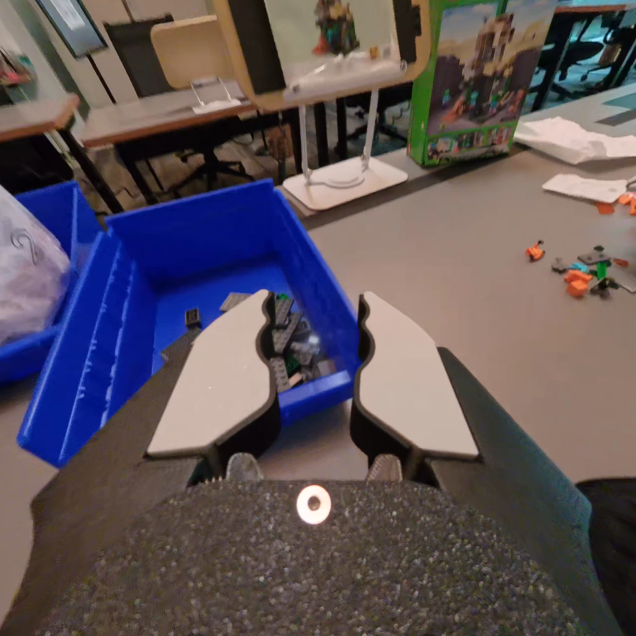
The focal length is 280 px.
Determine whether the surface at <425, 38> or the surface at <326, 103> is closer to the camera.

the surface at <425, 38>

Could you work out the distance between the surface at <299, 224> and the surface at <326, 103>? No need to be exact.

roughly 178 in

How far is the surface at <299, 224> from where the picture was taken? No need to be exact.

roughly 11 in

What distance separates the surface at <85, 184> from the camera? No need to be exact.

roughly 107 in

